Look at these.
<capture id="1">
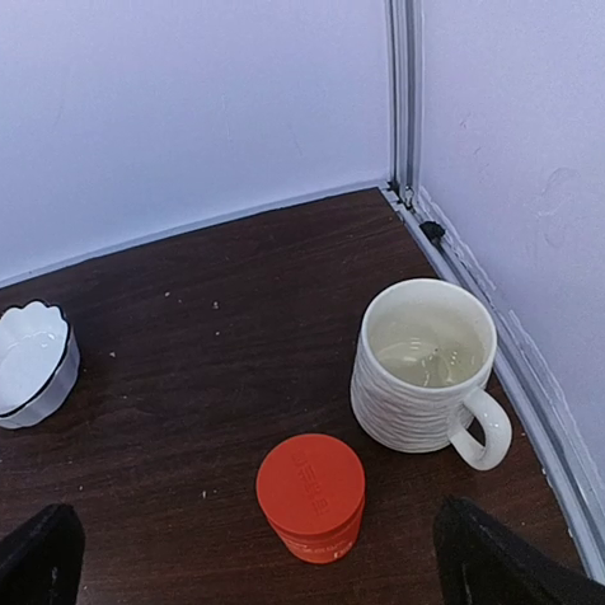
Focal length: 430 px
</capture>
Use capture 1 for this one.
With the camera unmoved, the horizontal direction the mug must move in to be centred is left.
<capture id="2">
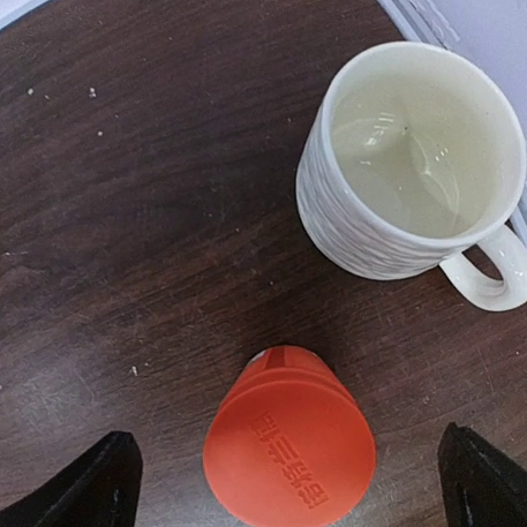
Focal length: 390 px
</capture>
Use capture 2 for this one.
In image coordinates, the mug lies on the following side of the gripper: right.
